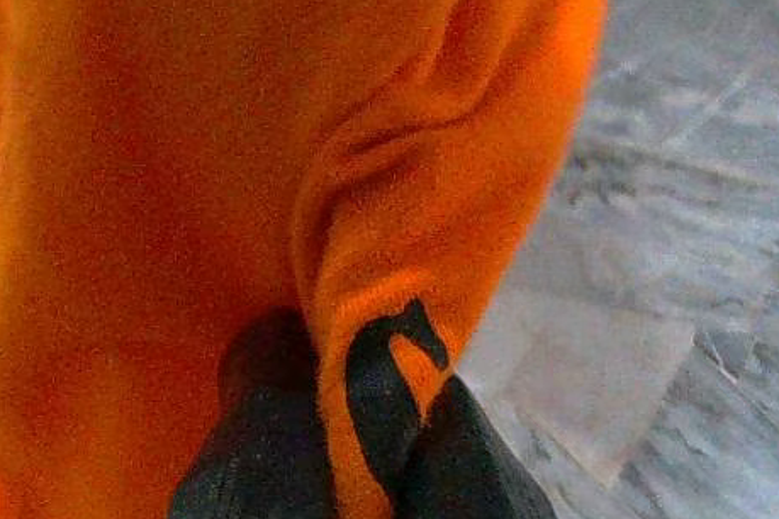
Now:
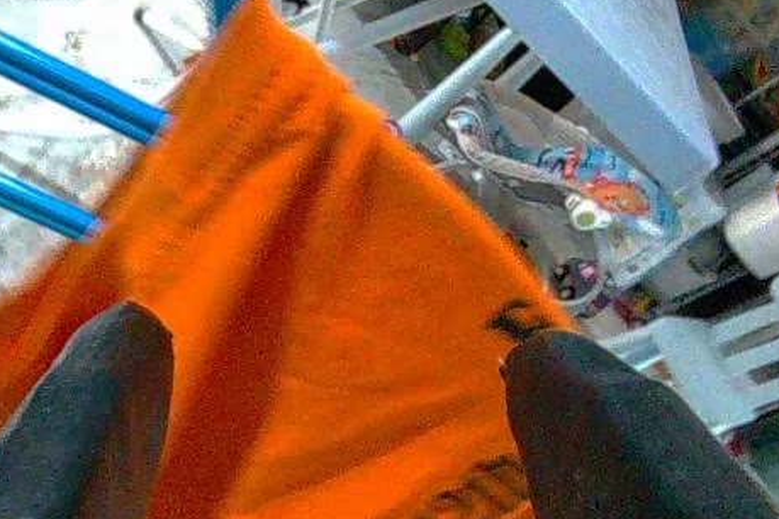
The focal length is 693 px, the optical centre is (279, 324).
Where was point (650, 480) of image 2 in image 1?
on the gripper
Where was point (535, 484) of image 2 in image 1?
on the gripper
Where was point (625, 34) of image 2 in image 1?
out of view
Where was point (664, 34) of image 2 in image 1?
out of view
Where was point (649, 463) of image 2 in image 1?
on the gripper
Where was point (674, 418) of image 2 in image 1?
on the gripper
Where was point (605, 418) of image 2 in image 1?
on the gripper
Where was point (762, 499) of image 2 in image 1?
on the gripper
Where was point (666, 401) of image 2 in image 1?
on the gripper
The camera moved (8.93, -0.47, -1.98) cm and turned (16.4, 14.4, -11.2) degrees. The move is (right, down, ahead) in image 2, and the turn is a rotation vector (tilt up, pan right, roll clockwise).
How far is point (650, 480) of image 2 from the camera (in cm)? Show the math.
In image 1: it moves with the camera, so can't triangulate
Estimated depth ≈ 6.7 cm
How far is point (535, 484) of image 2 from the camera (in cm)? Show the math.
In image 1: it moves with the camera, so can't triangulate
Estimated depth ≈ 9.5 cm
